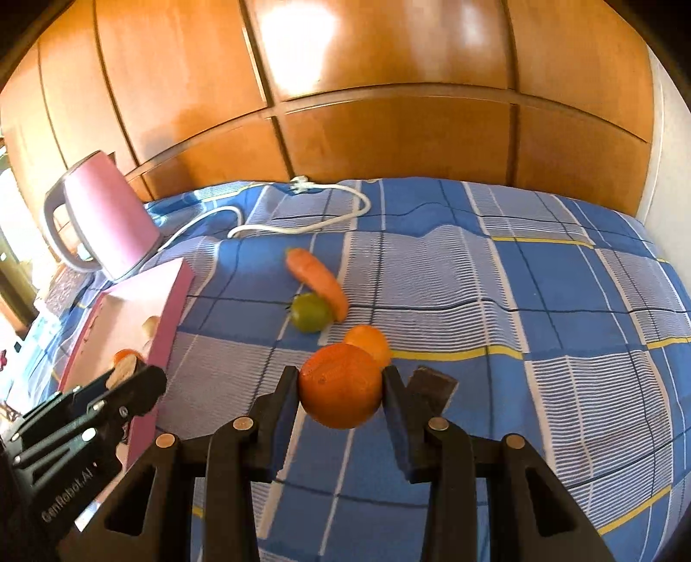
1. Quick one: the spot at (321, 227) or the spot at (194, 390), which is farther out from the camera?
The spot at (321, 227)
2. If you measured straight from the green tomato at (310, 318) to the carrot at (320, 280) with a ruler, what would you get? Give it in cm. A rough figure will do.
4 cm
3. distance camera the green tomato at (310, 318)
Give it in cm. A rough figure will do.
21 cm
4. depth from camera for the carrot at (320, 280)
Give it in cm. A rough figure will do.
24 cm
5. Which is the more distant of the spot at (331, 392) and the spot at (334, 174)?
The spot at (334, 174)
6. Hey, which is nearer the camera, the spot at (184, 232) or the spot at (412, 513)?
The spot at (412, 513)
